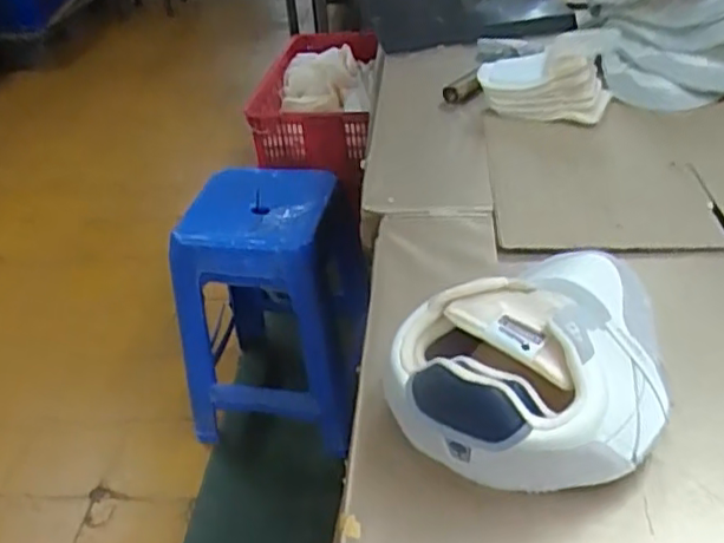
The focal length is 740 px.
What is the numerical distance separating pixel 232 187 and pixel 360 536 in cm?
93.7

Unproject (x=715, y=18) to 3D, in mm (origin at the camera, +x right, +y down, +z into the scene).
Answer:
(426, -306, 887)

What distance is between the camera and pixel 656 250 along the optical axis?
0.66 m

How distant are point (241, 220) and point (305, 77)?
2.690 feet

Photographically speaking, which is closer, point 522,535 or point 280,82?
point 522,535

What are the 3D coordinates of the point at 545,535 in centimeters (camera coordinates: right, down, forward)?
(11.0, 15.9, 44.2)

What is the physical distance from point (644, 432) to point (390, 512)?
0.540ft

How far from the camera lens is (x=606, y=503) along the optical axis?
1.489 feet

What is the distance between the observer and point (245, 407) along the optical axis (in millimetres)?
1391

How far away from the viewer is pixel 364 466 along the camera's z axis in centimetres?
49.4

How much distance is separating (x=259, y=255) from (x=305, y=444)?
34.6cm

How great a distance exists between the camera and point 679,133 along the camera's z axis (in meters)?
0.81

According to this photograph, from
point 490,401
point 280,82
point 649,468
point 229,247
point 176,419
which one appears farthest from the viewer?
point 280,82

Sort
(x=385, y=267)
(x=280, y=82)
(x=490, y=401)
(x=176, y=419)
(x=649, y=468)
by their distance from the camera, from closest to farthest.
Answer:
1. (x=490, y=401)
2. (x=649, y=468)
3. (x=385, y=267)
4. (x=176, y=419)
5. (x=280, y=82)

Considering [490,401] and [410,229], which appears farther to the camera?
[410,229]

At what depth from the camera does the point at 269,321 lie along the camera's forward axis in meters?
1.58

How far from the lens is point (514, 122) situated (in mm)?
847

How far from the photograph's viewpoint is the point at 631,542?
0.43m

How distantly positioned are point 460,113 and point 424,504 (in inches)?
22.48

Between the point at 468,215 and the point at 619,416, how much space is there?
0.33 metres

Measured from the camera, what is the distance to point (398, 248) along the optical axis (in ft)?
2.30

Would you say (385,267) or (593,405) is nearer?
(593,405)

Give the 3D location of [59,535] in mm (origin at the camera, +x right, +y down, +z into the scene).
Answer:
(-543, 474, 1323)
